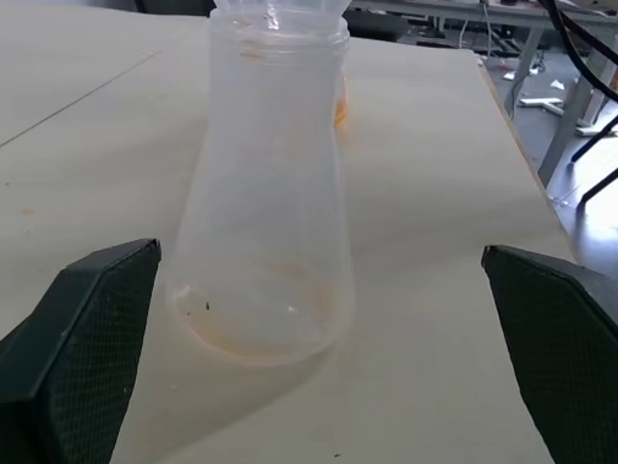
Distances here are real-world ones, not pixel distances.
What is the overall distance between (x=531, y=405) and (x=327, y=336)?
12.2 cm

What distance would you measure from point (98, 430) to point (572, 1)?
37.0cm

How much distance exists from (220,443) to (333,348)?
0.195 ft

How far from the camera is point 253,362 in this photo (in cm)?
18.8

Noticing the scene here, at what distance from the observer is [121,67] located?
19.02 inches

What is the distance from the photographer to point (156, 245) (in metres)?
0.099

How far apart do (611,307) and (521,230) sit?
25.0cm

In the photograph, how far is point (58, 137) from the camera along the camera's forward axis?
1.108ft

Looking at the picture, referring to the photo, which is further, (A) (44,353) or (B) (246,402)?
(B) (246,402)

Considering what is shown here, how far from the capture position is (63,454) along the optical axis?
0.059 meters

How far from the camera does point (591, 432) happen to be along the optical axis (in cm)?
6.9

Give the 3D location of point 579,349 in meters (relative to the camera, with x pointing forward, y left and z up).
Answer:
(0.072, -0.040, -0.017)

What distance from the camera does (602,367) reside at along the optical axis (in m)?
0.067

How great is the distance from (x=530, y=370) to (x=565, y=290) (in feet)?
0.058

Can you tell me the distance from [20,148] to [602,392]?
35.3cm

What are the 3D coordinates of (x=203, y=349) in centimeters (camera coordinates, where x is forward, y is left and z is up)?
(19.0, 4.2, -4.7)

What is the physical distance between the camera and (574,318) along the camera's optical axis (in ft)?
0.240

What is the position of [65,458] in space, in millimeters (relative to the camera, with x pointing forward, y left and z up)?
(60, 31, -29)

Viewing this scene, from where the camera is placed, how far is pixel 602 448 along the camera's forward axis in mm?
67
